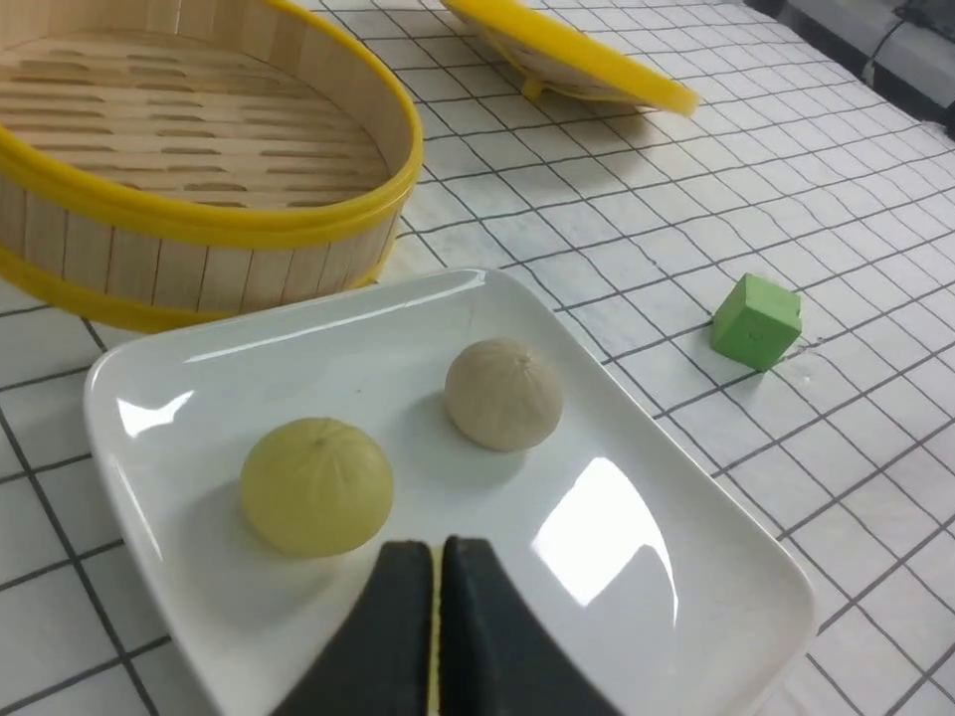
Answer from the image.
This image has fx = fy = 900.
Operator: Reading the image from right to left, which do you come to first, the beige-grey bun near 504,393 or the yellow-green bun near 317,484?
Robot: the beige-grey bun
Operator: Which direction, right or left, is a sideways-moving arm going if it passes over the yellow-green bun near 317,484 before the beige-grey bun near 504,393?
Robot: right
